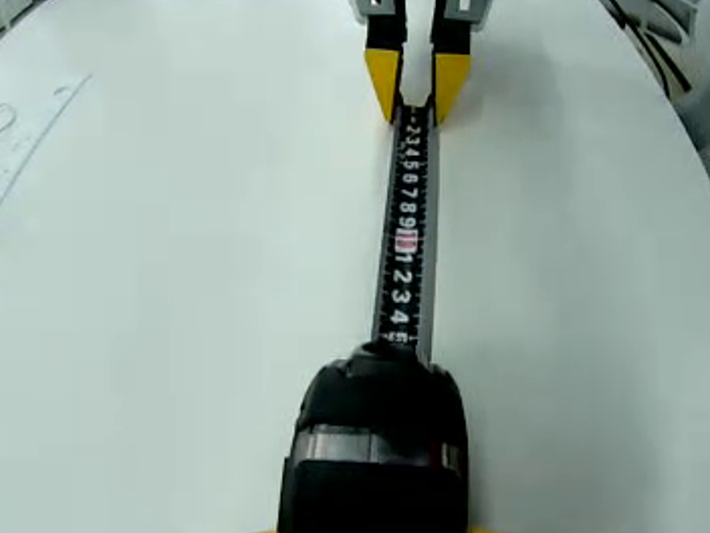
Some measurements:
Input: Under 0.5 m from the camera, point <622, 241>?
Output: Yes.
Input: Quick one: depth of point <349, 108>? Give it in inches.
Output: 11.3 in.
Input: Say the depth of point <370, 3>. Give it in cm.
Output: 22.6 cm.
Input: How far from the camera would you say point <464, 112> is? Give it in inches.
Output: 11.0 in.
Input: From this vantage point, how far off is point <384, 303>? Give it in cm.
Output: 19.8 cm.
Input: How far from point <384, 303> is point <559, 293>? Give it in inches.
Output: 3.6 in.
